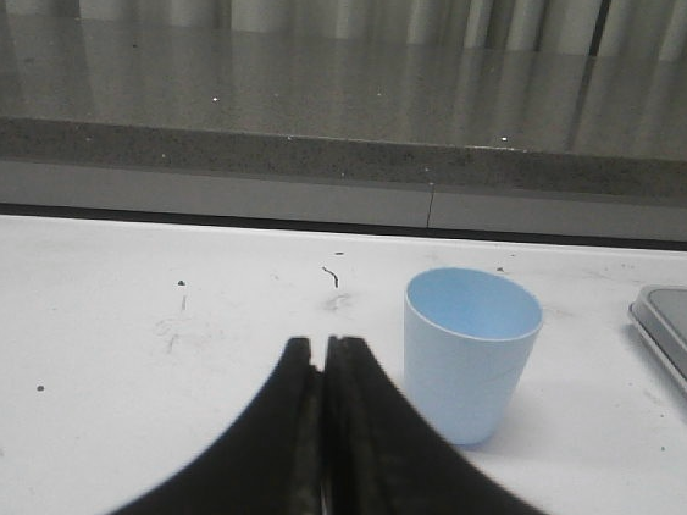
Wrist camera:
does point (477, 461) sit further than 0.25 m away from the lens Answer: yes
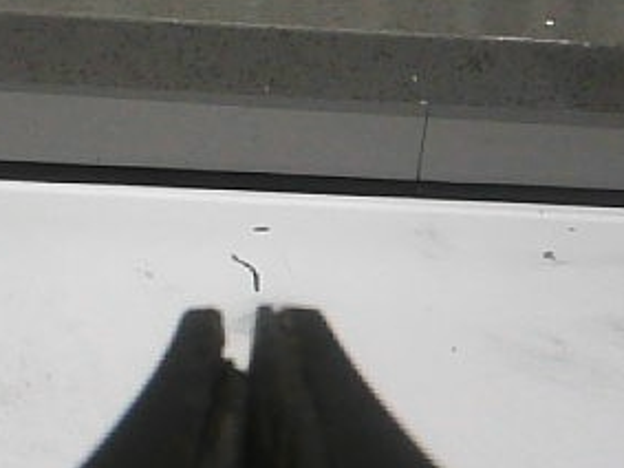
does point (128, 69) sit further than 0.4 m away from the lens Answer: yes
